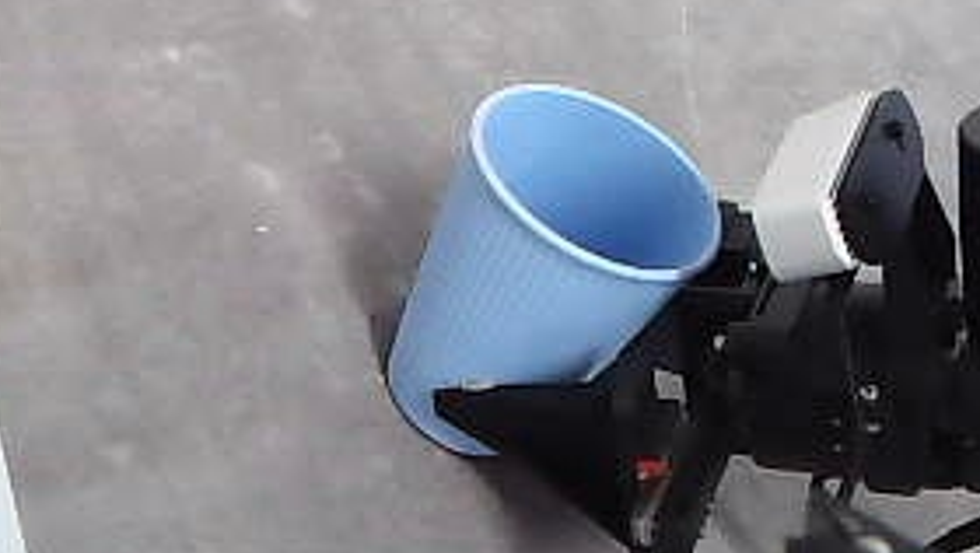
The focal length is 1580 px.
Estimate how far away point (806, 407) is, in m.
0.435
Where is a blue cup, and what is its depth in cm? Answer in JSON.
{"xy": [568, 187], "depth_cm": 52.0}
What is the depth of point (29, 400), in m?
0.487
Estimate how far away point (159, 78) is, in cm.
60.9
